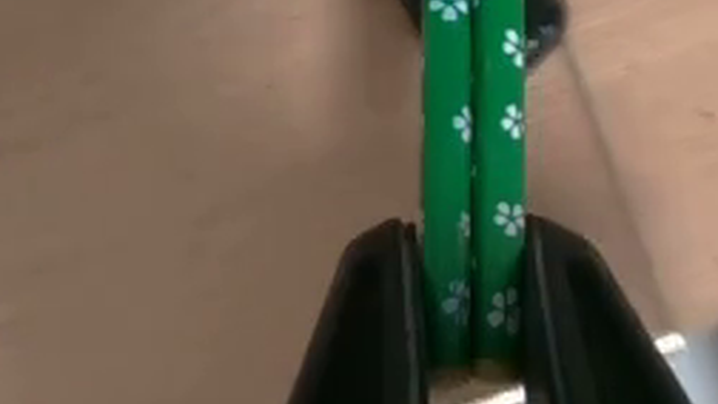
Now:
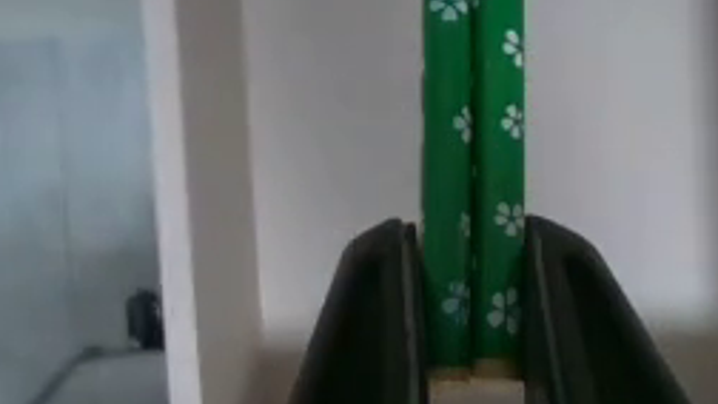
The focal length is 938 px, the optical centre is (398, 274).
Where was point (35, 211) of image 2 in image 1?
out of view
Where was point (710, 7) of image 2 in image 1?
out of view
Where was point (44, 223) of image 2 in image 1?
out of view
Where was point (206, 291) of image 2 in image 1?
out of view
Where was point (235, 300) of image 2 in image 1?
out of view
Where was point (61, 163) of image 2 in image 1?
out of view
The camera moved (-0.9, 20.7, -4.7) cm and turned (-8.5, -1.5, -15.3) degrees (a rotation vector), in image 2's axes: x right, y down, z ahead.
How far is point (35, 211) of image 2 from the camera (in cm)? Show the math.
In image 1: out of view, so can't triangulate
Depth by eye ≈ 104.2 cm
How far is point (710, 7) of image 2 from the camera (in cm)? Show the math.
In image 1: out of view, so can't triangulate
Depth by eye ≈ 59.8 cm
